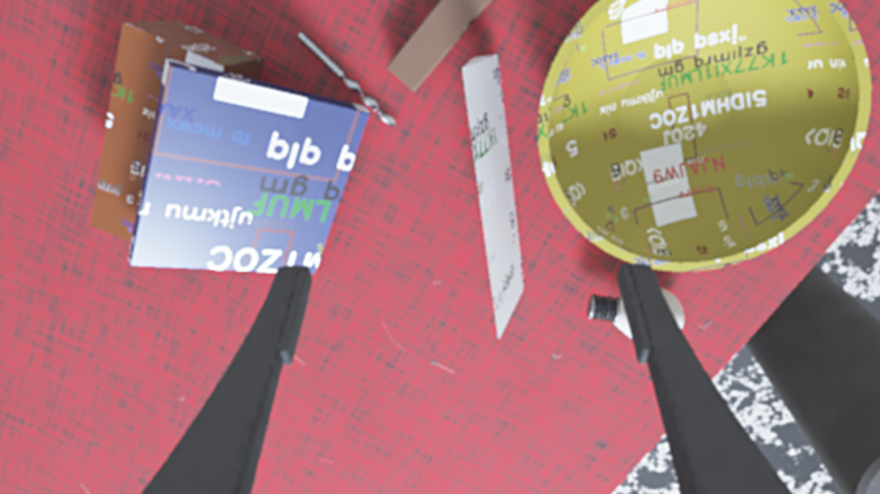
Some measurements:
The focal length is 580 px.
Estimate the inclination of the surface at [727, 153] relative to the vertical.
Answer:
66 deg
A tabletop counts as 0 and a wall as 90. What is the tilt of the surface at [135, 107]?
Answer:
0 deg
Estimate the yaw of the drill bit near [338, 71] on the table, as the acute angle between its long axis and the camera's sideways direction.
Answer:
43 deg
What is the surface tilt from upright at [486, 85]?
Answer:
12 deg
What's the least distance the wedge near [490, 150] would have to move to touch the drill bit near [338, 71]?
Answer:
0.042 metres
